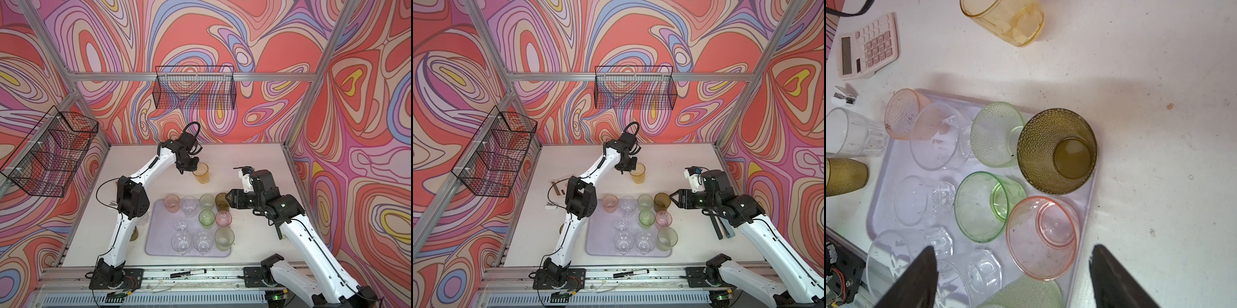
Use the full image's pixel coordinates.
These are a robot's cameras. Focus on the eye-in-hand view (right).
The forward distance from the fingertips along the gripper's pointing direction to the tray near (881, 193) is 11.2 inches.
To grasp the tray near (881, 193), the jaws have to slide left.
